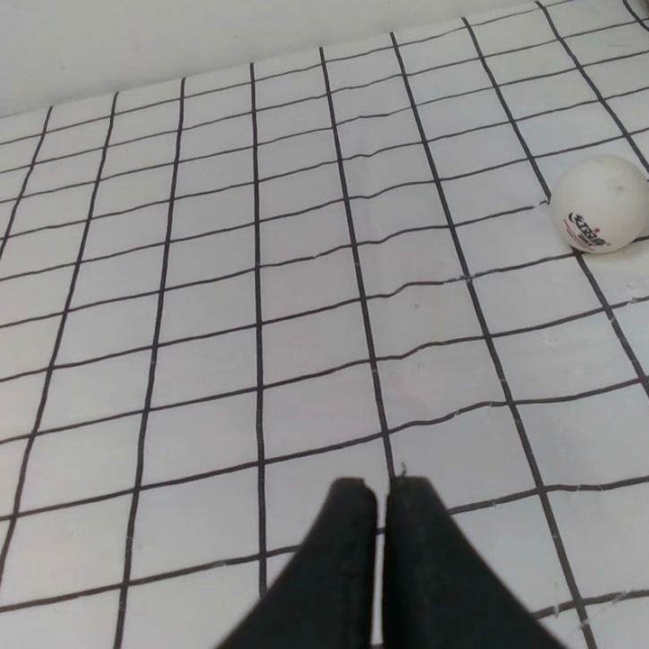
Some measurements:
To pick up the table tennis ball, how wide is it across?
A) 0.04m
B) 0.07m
A
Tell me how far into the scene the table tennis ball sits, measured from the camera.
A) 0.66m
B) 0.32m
B
